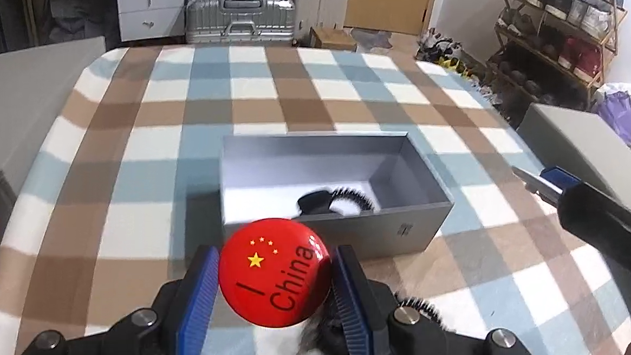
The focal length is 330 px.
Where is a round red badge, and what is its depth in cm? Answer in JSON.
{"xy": [275, 265], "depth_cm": 11.7}
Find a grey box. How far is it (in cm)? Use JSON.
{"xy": [266, 172], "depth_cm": 31.4}
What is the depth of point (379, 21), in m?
2.180
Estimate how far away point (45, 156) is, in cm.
30.8
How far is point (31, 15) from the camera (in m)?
1.330
